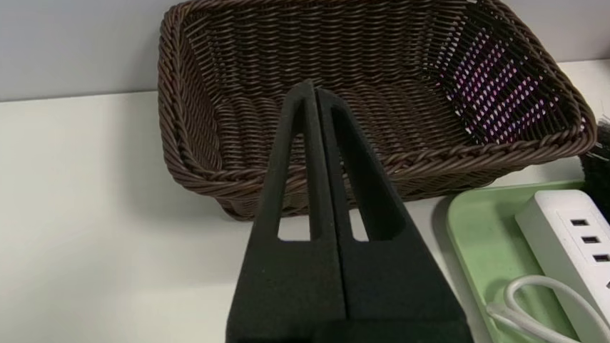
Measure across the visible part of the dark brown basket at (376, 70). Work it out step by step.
Real size ≈ 29.8 cm
Edge pixels: (160, 116), (559, 68)
Apparent size = sqrt((559 - 160)^2 + (116 - 68)^2) = 402 px
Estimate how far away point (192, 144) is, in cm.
32.5
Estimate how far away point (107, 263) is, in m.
0.342
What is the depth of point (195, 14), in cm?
39.6
